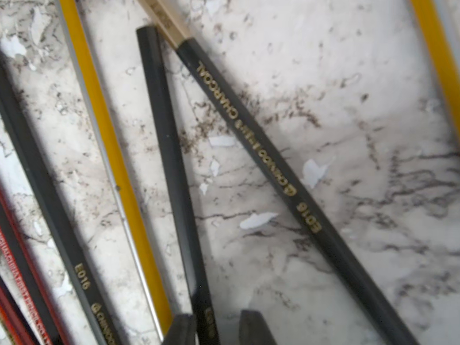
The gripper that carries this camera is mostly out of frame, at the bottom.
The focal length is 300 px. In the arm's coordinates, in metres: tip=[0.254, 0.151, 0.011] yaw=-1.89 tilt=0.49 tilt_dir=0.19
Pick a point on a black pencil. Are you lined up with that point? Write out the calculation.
Black pencil: at (303, 206)
Where the gripper would land: (213, 328)
Error right in the image ≈ 0.027 m
Error up in the image ≈ 0.039 m
Image right, in the arm's axes = (cos(yaw), sin(yaw)) = (cos(-1.89), sin(-1.89)) = (-0.314, -0.949)
Image up, in the arm's axes = (-sin(yaw), cos(yaw)) = (0.949, -0.314)
Move = error right × image right + error up × image up = 0.027 × (-0.314, -0.949) + 0.039 × (0.949, -0.314) = (0.029, -0.038) m
Target = tip + move = (0.254, 0.151) + (0.029, -0.038) = (0.283, 0.113) m
Distance to move = √(0.029² + (-0.038)²) = 0.048 m
Lined up (within 0.02 m)? 0.048 ≥ 0.02, so no
